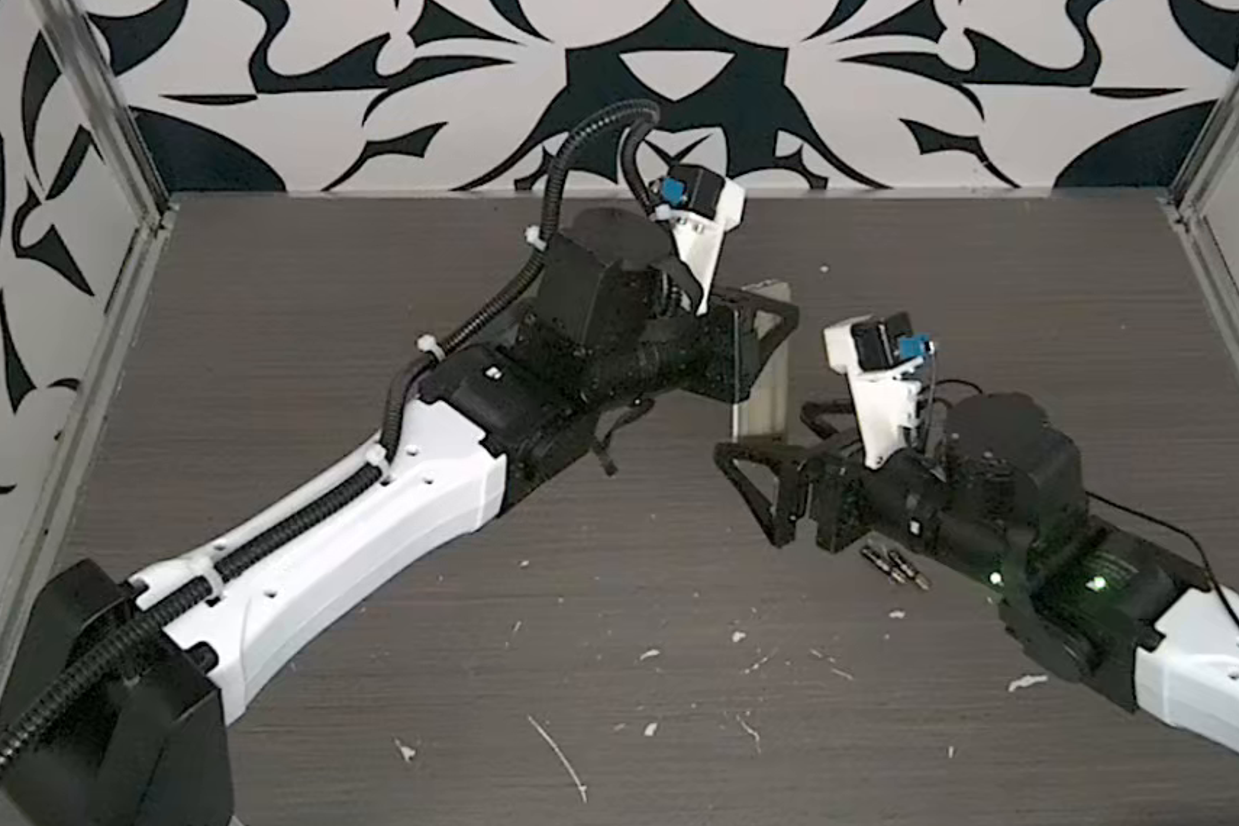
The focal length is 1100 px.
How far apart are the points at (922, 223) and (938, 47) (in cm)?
20.0
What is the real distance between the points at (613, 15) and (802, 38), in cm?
19.6
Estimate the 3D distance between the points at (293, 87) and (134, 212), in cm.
25.9
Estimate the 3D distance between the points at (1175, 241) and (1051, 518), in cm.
76.8
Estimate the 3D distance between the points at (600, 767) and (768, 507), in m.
0.288
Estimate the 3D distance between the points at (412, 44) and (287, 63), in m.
0.133
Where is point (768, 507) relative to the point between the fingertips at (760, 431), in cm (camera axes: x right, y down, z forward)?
-0.2, 4.3, -6.2
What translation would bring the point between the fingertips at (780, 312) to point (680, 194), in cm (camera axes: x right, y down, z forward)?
-7.5, -7.3, -9.2
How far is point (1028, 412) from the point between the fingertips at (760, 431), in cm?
21.4
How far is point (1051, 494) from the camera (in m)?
0.579
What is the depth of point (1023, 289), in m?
1.228
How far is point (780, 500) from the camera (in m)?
0.678
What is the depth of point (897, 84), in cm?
116.3
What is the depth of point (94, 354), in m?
1.159
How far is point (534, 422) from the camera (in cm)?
57.6
